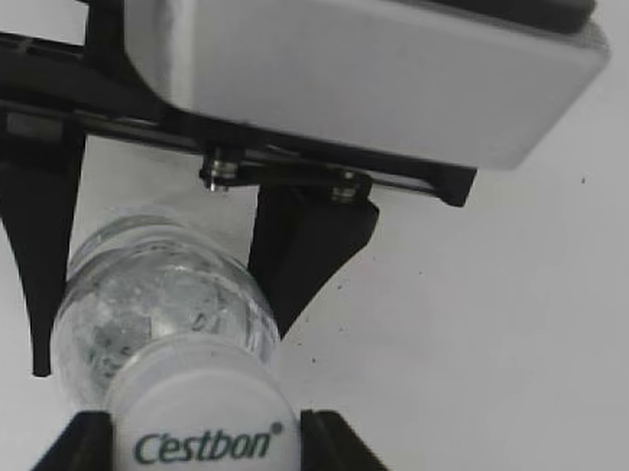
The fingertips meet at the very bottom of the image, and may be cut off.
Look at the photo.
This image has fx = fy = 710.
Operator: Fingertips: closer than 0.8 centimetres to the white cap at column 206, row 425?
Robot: no
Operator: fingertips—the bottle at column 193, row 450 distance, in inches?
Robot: about 0.7 inches
